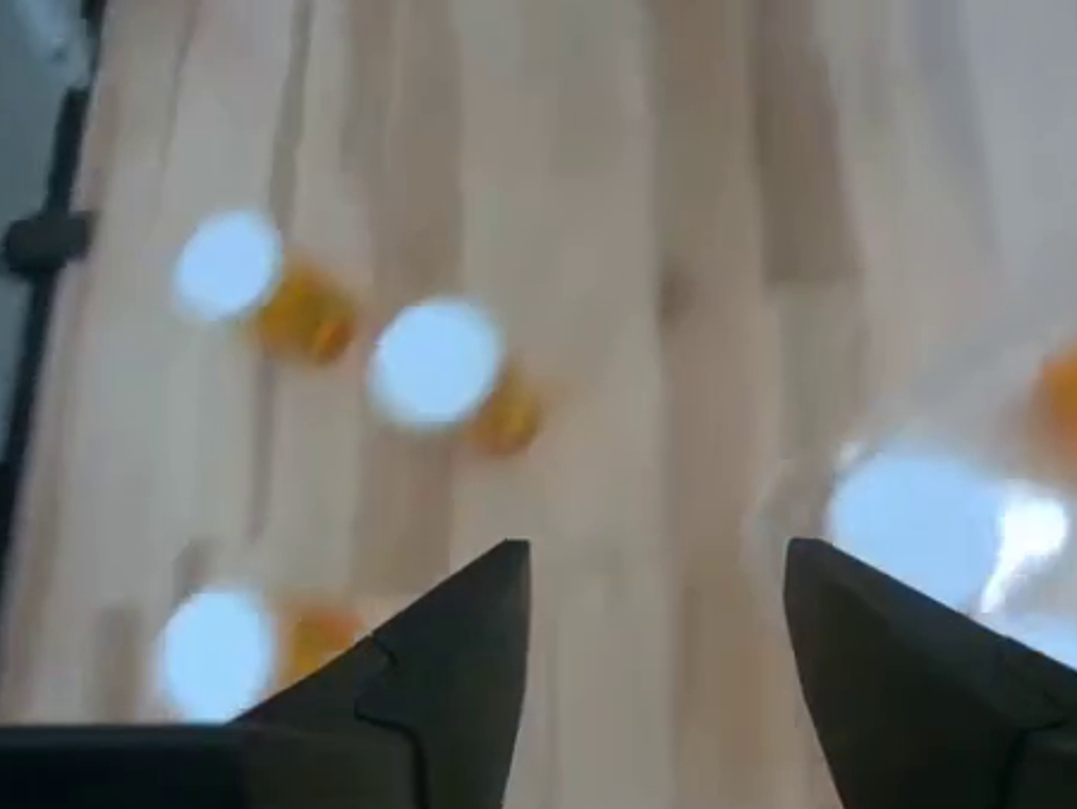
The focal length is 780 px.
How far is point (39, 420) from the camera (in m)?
0.392
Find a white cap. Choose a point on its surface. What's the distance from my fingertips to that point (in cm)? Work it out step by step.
Where the fingertips would meet: pixel (662, 567), depth ~ 10.9 cm
White cap: pixel (436, 357), depth ~ 26.4 cm
Ahead = object depth - fingertip depth = 26.4 - 10.9 = 15.5 cm
Right of the fingertips ~ -6.2 cm
Down from the fingertips ~ -4.5 cm
Straight-line distance = sqrt(ahead**2 + right**2 + down**2) = sqrt(15.5**2 + (-6.2)**2 + (-4.5)**2) = 17.3 cm
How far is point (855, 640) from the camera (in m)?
0.083
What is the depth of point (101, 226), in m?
0.413
